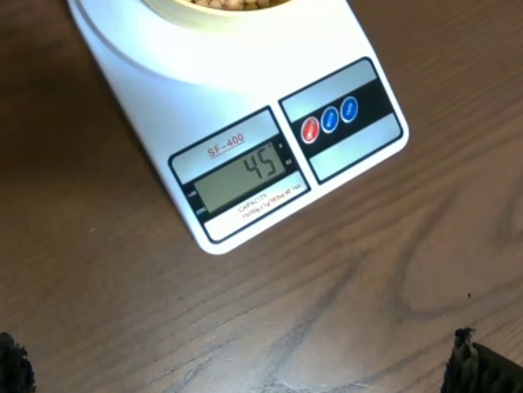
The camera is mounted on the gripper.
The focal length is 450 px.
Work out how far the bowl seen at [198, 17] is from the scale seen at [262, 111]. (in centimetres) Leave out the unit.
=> 7.2
